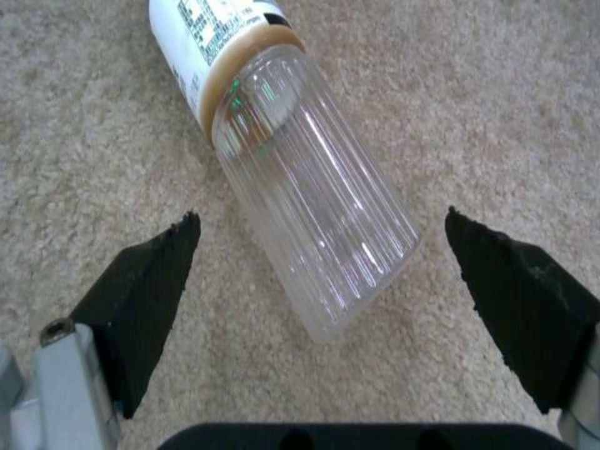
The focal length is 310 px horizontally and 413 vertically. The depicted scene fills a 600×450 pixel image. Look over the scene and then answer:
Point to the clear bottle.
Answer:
[294, 169]

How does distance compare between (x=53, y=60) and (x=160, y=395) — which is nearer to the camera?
(x=160, y=395)

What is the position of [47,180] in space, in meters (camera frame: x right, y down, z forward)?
(-0.114, -0.014, 0.136)

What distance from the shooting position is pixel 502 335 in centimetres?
9.1

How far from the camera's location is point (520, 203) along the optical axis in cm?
17.1

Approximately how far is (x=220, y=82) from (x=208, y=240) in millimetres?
54

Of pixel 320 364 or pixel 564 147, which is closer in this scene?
pixel 320 364

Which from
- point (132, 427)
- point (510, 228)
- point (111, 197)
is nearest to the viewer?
point (132, 427)

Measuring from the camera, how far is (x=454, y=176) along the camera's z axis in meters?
0.170

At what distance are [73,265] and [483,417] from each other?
18.5 centimetres

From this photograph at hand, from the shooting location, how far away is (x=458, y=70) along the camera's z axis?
0.643 ft

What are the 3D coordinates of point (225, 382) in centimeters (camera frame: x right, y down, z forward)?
(-3.0, 4.8, 12.1)

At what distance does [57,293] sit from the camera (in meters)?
0.123

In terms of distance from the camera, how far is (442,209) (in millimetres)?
162

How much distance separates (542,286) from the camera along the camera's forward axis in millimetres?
77

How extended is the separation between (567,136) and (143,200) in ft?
0.819

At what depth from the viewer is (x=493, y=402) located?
13.6 centimetres

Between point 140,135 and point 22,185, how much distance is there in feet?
0.167
